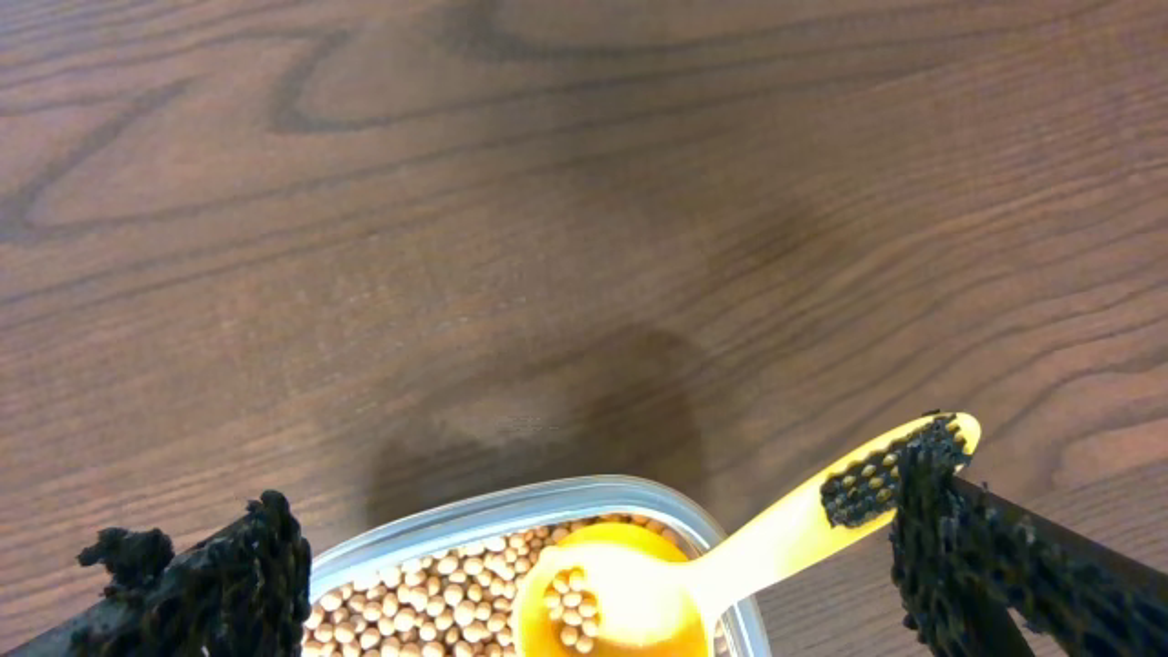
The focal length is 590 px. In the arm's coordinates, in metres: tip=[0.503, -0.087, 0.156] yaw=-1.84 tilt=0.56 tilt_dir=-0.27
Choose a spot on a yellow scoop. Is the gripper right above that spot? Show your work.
Yellow scoop: at (663, 594)
Spot straight below the gripper: (580, 476)
Error right in the image ≈ 0.025 m
Error up in the image ≈ -0.035 m
Image right, in the arm's axes = (cos(yaw), sin(yaw)) = (cos(-1.84), sin(-1.84)) = (-0.266, -0.964)
Image up, in the arm's axes = (-sin(yaw), cos(yaw)) = (0.964, -0.266)
Move = error right × image right + error up × image up = 0.025 × (-0.266, -0.964) + (-0.035) × (0.964, -0.266) = (-0.040, -0.015) m
Target = tip + move = (0.503, -0.087) + (-0.040, -0.015) = (0.463, -0.102) m
Distance to move = √((-0.040)² + (-0.015)²) = 0.043 m
Lined up (within 0.02 m)? 0.043 ≥ 0.02, so no
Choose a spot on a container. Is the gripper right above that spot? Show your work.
Container: at (524, 508)
Spot straight below the gripper: (580, 476)
Error right in the image ≈ -0.018 m
Error up in the image ≈ -0.010 m
Image right, in the arm's axes = (cos(yaw), sin(yaw)) = (cos(-1.84), sin(-1.84)) = (-0.266, -0.964)
Image up, in the arm's axes = (-sin(yaw), cos(yaw)) = (0.964, -0.266)
Move = error right × image right + error up × image up = -0.018 × (-0.266, -0.964) + (-0.010) × (0.964, -0.266) = (-0.005, 0.020) m
Target = tip + move = (0.503, -0.087) + (-0.005, 0.020) = (0.498, -0.067) m
Distance to move = √((-0.005)² + 0.020²) = 0.021 m
Lined up (within 0.02 m)? 0.021 ≥ 0.02, so no
